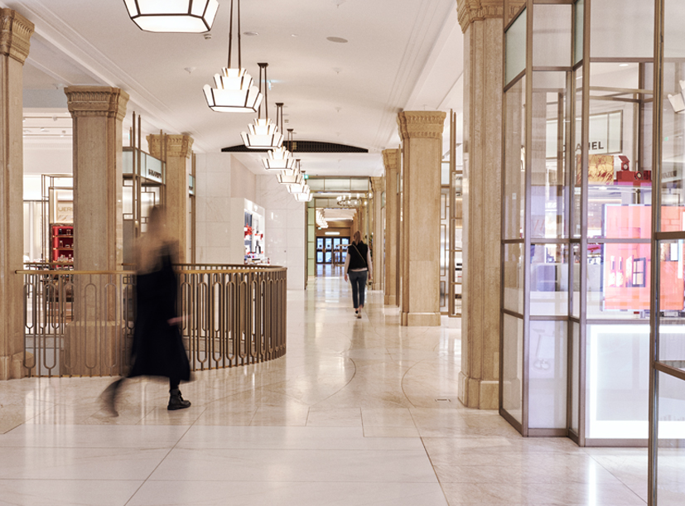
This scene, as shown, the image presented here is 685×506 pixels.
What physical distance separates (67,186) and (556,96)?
48.8 ft

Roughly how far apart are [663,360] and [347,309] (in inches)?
524

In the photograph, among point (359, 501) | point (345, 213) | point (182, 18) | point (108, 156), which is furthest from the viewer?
point (345, 213)

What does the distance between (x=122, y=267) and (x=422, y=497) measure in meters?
8.57

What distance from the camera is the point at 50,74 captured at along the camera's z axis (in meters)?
9.72

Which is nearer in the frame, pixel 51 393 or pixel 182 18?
pixel 182 18

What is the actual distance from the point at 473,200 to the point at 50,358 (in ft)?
26.7

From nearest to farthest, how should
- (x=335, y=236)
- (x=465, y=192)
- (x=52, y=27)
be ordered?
(x=465, y=192), (x=52, y=27), (x=335, y=236)

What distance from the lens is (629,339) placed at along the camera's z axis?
4.66m

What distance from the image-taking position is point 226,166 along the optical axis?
1858cm

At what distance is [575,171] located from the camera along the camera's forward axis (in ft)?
15.9

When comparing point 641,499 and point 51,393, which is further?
point 51,393

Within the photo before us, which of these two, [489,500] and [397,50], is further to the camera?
[397,50]

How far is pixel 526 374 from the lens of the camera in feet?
16.2

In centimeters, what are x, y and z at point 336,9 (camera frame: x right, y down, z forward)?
(-7, -275, 746)

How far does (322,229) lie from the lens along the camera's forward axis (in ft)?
179

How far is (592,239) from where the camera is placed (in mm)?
4711

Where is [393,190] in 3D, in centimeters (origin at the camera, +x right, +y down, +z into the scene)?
(130, -160, 1703)

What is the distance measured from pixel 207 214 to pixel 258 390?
12720 mm

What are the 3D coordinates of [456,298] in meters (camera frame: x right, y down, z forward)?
(2.40, 0.96, 14.00)

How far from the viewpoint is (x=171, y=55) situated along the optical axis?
362 inches

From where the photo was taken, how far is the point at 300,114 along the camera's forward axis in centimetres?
1392

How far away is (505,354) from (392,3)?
4.06 meters
